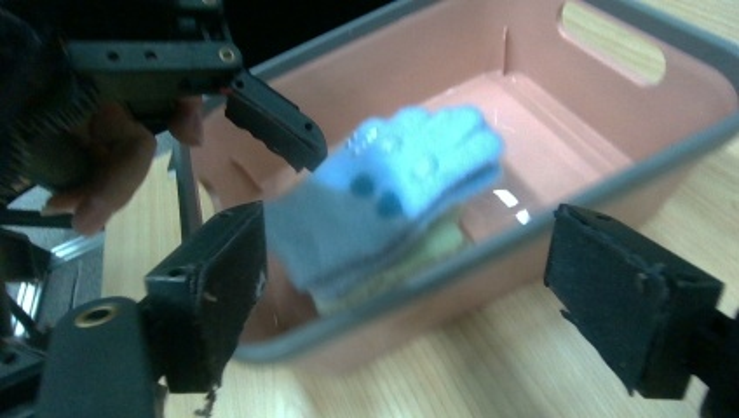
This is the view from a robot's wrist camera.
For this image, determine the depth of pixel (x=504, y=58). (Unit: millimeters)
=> about 304mm
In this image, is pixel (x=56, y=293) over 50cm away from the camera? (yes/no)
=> yes
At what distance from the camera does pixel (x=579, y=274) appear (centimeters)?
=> about 8.5cm
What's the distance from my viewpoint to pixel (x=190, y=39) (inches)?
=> about 5.2in
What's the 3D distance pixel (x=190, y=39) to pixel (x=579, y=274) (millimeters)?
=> about 141mm
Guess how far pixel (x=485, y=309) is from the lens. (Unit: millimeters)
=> about 216mm
